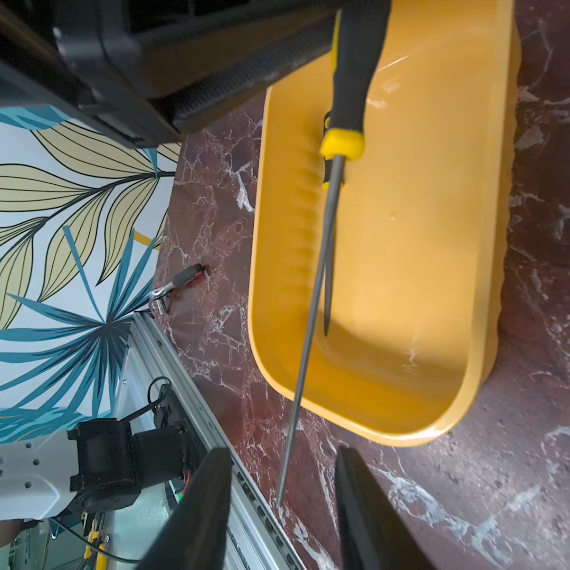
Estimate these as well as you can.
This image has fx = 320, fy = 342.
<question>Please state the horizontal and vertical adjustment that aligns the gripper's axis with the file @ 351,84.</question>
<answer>2.0 cm right / 9.4 cm up</answer>
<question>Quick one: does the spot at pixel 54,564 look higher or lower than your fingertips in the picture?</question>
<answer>Lower</answer>
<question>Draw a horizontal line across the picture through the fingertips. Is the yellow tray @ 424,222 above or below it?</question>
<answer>Above</answer>
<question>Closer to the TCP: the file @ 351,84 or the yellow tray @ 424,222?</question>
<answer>The file</answer>
